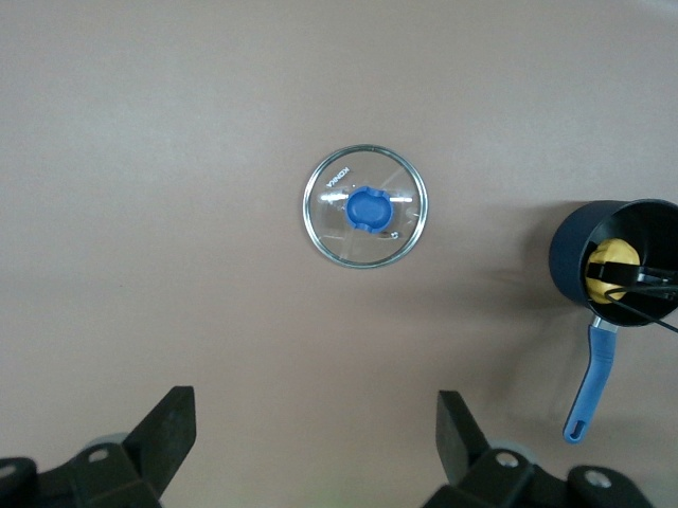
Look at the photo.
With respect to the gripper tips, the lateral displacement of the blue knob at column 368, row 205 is 42mm right.
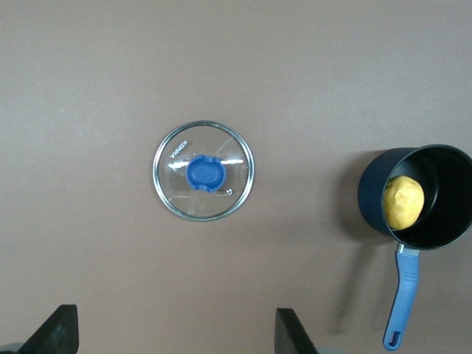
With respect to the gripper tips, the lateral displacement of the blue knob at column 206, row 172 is 22mm right.
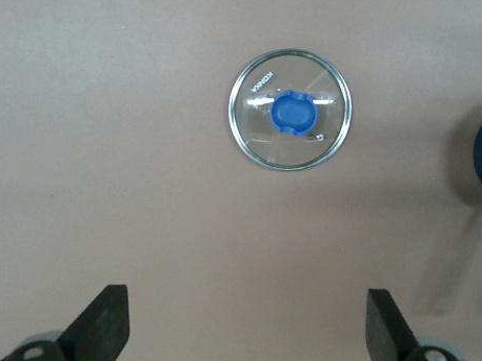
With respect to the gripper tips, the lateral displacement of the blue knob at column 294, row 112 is 37mm right.
